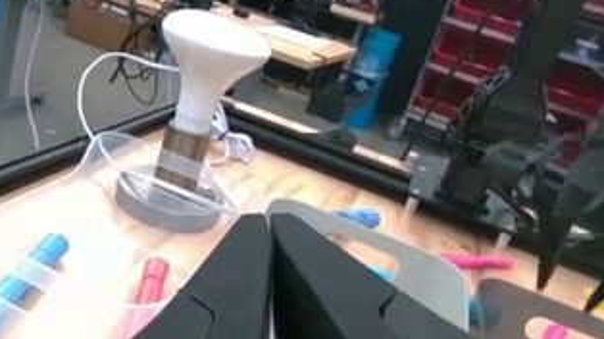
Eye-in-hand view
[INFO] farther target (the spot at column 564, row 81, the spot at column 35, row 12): the spot at column 564, row 81
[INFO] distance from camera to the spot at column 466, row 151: 29.8 inches
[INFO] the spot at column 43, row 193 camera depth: 20.0 inches
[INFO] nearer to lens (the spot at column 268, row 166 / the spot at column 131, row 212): the spot at column 131, row 212
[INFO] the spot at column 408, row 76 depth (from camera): 174.0 inches
